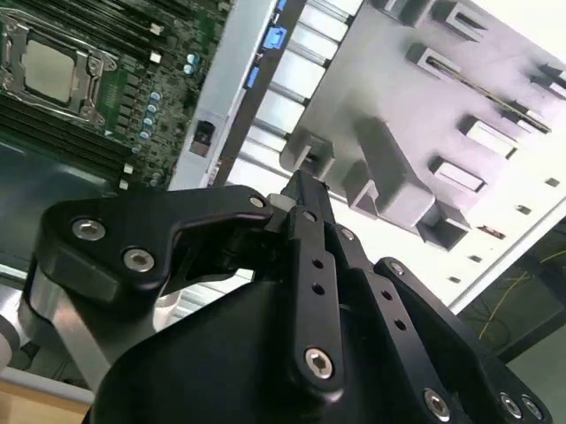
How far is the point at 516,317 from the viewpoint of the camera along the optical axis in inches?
63.53

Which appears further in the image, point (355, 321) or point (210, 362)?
point (355, 321)

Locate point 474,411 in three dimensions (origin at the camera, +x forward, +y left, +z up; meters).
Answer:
(0.083, -0.046, -0.048)

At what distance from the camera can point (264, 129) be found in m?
0.35

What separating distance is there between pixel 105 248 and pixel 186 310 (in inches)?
17.56

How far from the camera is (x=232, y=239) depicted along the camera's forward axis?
109 millimetres

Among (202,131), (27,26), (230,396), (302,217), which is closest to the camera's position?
(230,396)

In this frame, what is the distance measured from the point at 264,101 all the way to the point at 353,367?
29.7 centimetres

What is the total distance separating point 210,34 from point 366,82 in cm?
14.3

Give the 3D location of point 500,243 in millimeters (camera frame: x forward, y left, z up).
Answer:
(417, -263, -41)

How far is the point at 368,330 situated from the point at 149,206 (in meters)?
0.06

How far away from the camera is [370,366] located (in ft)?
0.26

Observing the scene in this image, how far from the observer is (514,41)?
295 mm

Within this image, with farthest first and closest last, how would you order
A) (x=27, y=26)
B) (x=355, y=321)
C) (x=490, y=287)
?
1. (x=490, y=287)
2. (x=27, y=26)
3. (x=355, y=321)

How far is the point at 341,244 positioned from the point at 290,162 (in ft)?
0.83

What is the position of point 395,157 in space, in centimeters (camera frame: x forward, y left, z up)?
(26.4, -8.6, 3.9)

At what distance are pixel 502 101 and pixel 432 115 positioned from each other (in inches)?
2.51

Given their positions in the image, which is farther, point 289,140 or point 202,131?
point 289,140

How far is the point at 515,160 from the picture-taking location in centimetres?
35.0

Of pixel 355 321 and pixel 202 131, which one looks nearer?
pixel 355 321

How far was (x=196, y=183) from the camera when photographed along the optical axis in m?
0.20

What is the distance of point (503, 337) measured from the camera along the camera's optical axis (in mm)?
1696

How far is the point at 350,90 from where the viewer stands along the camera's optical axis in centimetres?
32.3
